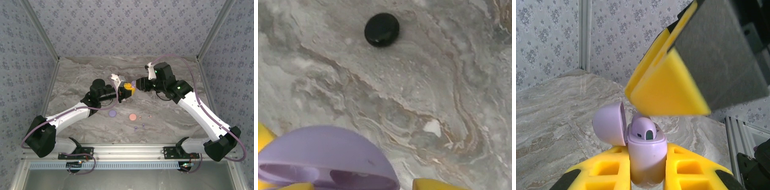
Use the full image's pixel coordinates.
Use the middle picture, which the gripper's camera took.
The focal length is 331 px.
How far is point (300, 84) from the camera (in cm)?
49.3
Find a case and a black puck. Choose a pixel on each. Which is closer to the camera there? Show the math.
Case: pixel (324, 160), depth ≈ 9.6 cm
Black puck: pixel (382, 28), depth ≈ 43.8 cm
Compare the depths: 9.6 < 43.8
Answer: case
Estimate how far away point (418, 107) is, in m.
0.397
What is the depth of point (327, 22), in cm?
51.3
